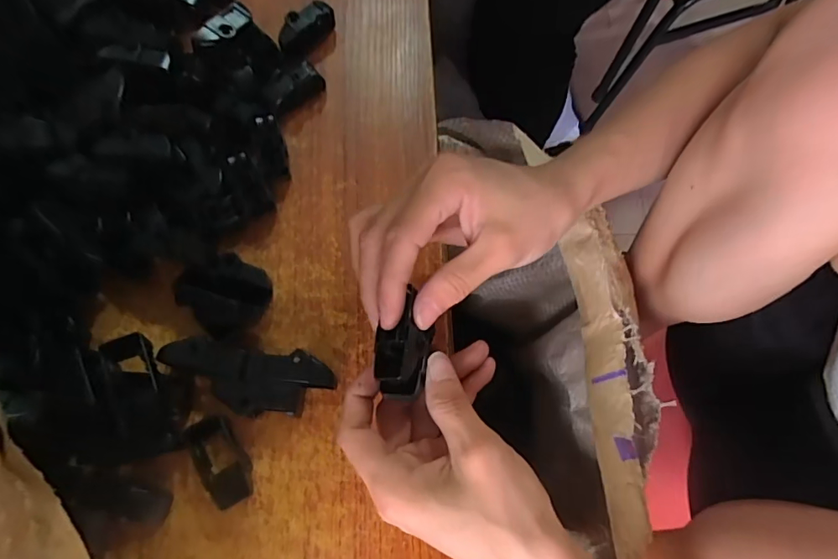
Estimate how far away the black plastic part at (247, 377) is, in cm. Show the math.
Opposite edges: (157, 357), (337, 382)
Real size ≈ 10.5 cm
Size in the image = √((337 - 157)² + (382 - 357)²) = 182 px
Focal length ≈ 470 px
Depth = focal length × real size / size in the image = 470 × 10.5 / 182 = 27.1 cm
